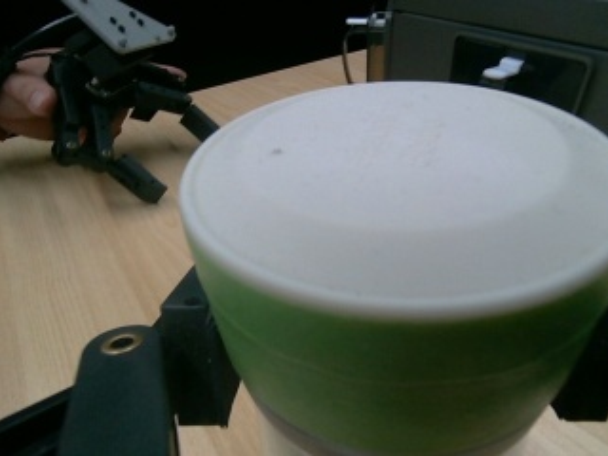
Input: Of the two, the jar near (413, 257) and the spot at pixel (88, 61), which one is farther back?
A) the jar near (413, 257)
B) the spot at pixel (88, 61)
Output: B
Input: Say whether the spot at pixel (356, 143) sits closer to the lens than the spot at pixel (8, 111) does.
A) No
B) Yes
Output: B
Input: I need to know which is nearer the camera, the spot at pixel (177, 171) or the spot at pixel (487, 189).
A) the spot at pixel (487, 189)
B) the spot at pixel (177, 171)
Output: A
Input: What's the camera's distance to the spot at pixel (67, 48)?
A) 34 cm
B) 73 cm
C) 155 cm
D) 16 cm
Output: A
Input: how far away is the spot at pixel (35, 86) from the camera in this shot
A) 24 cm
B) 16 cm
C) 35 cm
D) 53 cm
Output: C
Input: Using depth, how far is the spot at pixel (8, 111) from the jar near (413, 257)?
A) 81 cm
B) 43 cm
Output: B
